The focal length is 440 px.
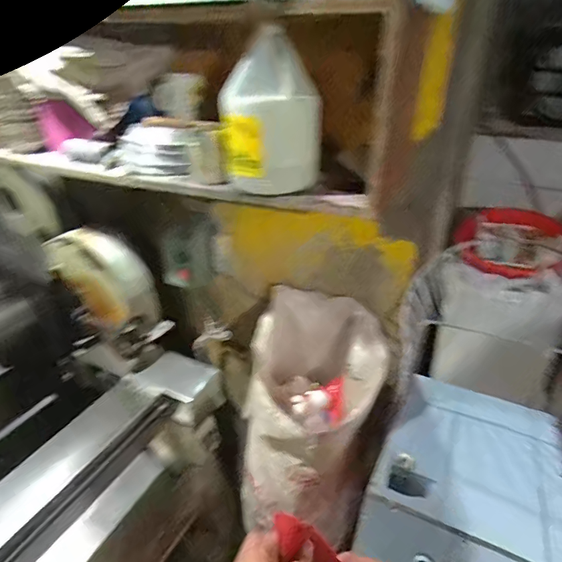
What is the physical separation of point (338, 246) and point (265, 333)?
0.889 ft

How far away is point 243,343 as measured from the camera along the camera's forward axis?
4.199 feet

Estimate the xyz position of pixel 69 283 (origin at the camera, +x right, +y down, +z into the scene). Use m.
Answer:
(-0.560, 0.006, 1.157)

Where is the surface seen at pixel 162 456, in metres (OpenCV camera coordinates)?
(-0.319, 0.471, 1.169)

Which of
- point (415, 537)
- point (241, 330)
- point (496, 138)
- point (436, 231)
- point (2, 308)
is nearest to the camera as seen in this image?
point (415, 537)

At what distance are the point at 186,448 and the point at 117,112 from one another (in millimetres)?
835

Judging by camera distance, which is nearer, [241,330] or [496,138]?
[241,330]

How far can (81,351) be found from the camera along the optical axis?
1.114m

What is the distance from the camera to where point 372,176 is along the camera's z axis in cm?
70.8

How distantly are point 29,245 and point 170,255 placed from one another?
0.522 metres

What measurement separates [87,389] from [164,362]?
221 mm

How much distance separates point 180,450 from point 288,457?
14.46 inches

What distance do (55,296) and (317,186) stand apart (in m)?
0.732

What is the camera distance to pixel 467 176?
248.9cm

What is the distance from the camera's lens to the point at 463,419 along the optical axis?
962 mm

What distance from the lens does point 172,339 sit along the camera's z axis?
4.348 feet

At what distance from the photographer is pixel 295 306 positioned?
1.121 meters

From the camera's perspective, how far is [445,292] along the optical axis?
175.7 centimetres

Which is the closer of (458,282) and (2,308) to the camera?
(2,308)

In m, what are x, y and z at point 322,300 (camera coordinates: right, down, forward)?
(0.104, 0.047, 1.083)

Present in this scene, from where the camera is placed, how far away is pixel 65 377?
1.115 m

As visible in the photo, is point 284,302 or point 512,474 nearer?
point 512,474

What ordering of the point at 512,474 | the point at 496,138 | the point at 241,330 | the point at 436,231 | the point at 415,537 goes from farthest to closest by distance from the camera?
the point at 496,138 > the point at 436,231 > the point at 241,330 > the point at 512,474 > the point at 415,537
